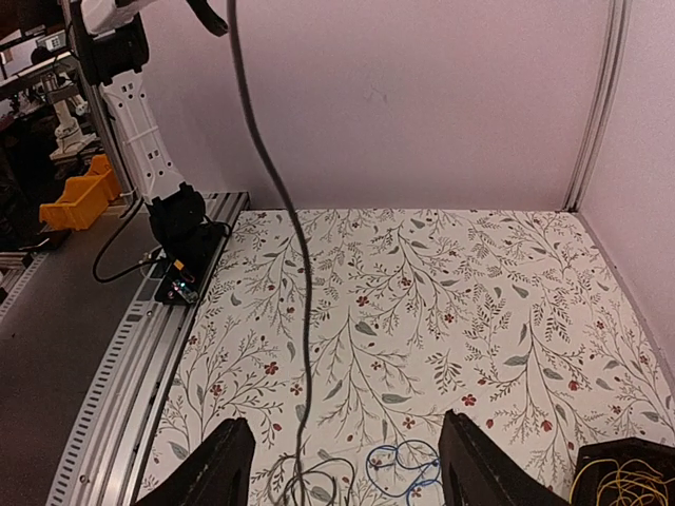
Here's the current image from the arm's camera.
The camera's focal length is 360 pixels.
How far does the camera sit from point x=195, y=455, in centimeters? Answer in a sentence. Point x=195, y=455 sits 7.0 cm from the camera.
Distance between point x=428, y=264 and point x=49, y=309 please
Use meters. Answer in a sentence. Point x=428, y=264 and point x=49, y=309 are 0.697 m apart.
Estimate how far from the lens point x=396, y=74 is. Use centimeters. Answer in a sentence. Point x=396, y=74 is at a depth of 57.5 cm.
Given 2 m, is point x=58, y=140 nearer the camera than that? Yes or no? Yes.
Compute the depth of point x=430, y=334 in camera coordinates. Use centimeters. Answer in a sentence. The depth of point x=430, y=334 is 46.5 cm.
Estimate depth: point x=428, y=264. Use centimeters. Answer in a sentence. The camera sees point x=428, y=264 at a depth of 56.7 cm.
